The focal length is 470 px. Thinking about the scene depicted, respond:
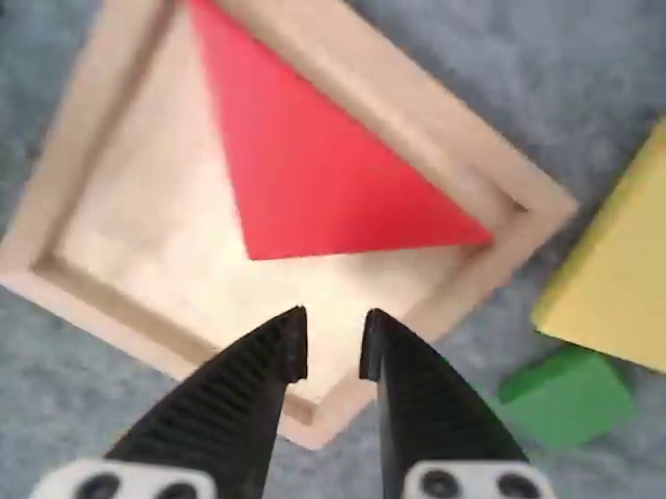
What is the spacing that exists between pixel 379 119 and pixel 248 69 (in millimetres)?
36

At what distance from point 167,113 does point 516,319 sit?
4.93 inches

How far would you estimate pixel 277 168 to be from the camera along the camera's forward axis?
0.13 m

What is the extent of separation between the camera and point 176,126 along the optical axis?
13.0cm

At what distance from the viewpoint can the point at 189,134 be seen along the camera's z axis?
131 mm

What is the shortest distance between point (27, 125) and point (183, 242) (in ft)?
0.18

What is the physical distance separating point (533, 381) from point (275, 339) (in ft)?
0.32

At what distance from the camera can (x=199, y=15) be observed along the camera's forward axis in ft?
0.38

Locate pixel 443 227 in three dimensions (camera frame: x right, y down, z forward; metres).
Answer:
(0.033, -0.005, 0.135)

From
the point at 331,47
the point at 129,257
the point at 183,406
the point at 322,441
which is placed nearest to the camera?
the point at 183,406

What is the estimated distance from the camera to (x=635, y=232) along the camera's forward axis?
0.434 ft

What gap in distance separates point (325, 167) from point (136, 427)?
78mm

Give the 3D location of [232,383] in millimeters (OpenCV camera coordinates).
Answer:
(-19, 29, 97)

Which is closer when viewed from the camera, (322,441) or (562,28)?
(562,28)

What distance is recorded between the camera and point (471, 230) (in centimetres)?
13.5

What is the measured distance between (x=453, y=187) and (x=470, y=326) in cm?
5.2

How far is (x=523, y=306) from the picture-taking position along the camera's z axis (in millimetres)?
155

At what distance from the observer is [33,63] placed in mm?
129

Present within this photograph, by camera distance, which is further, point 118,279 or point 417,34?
point 118,279

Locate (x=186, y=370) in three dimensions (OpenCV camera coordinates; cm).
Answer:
(-4.7, 4.2, 15.8)

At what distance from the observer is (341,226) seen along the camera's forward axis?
0.448ft

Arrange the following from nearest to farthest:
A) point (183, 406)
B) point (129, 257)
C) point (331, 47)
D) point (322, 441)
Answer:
1. point (183, 406)
2. point (331, 47)
3. point (129, 257)
4. point (322, 441)
